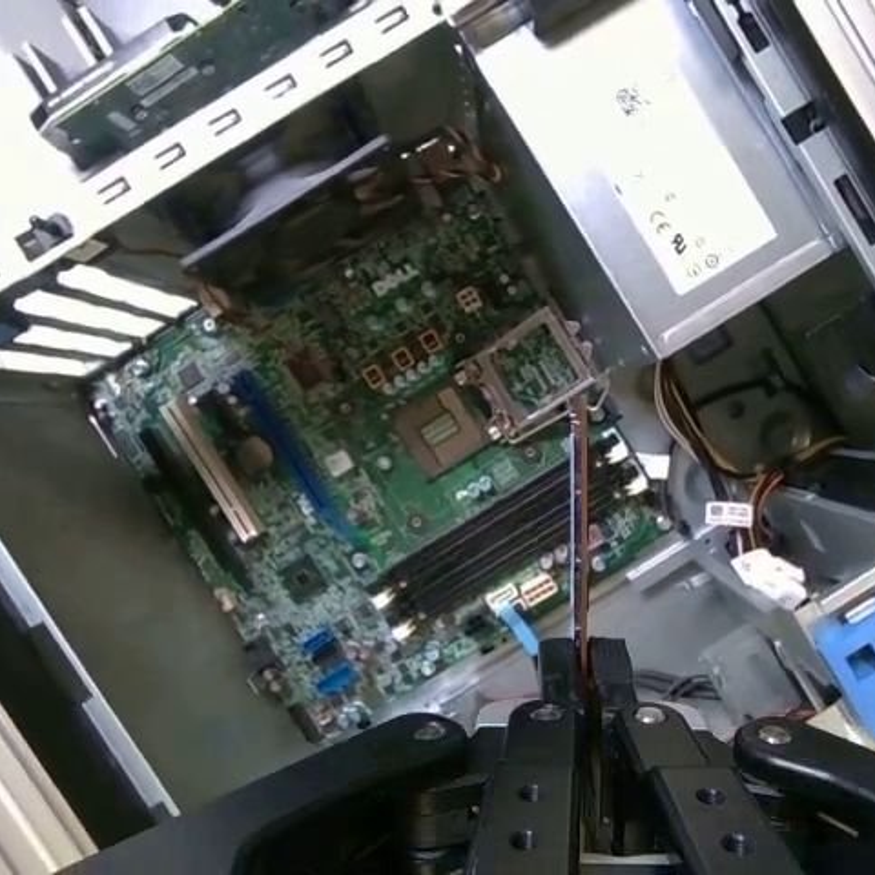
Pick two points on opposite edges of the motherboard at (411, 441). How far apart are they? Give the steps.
Physical size ≈ 24.7 cm
Endpoints: (198, 566), (581, 343)
Size in the image = sqrt((581 - 198)^2 + (566 - 343)^2) = 443 px
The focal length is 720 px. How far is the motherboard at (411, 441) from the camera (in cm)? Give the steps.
Distance = focal length * physical size / size in the image = 720 * 24.7 / 443 = 40.1 cm
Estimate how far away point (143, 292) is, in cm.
34.2
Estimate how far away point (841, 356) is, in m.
0.267
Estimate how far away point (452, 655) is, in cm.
41.0
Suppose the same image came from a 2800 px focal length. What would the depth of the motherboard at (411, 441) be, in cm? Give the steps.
Distance = focal length * physical size / size in the image = 2800 * 24.7 / 443 = 156.1 cm
